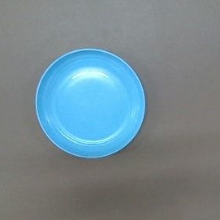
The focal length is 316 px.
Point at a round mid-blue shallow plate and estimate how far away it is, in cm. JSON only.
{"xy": [91, 103], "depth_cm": 58.4}
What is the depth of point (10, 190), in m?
0.620
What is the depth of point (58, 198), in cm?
62.4
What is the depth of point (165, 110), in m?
0.595
